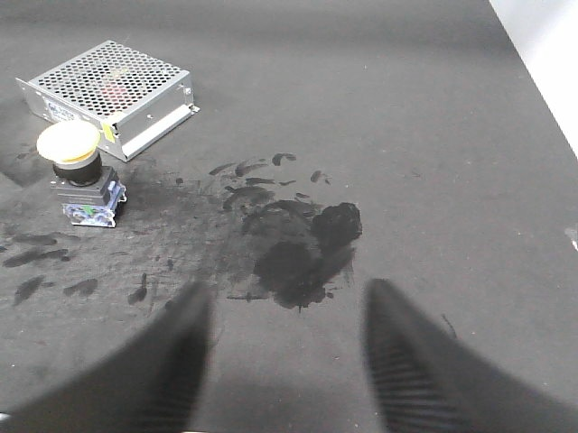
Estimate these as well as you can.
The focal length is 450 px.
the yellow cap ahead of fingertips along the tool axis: 191 millimetres
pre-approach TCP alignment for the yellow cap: 143 millimetres to the left, 1 millimetre up
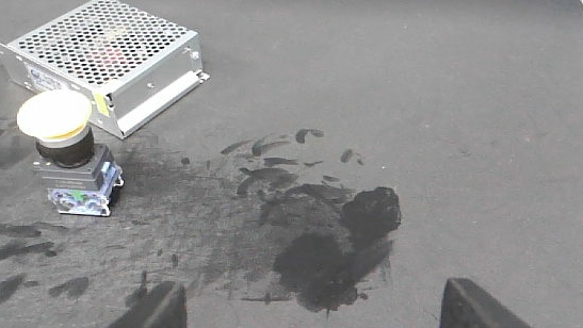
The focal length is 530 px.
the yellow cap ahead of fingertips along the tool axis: 192 millimetres
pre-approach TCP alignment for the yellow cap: 142 millimetres to the left, 2 millimetres up
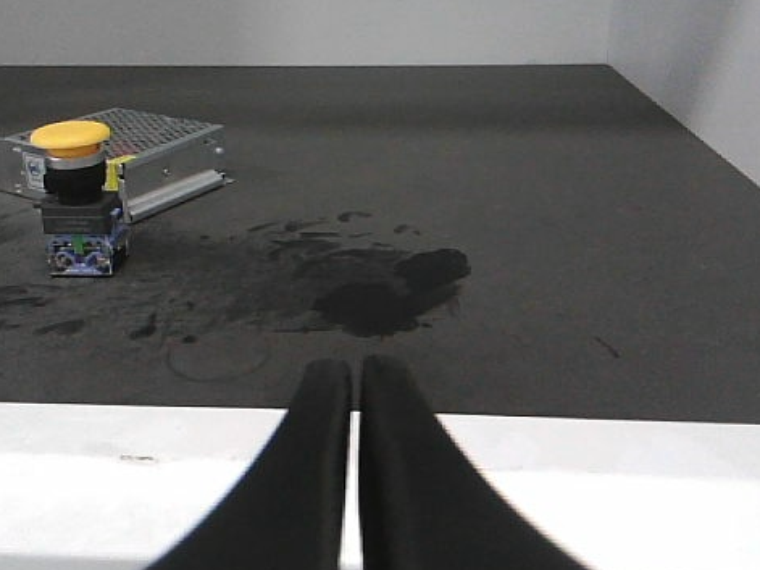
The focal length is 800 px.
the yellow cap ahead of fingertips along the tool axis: 284 millimetres
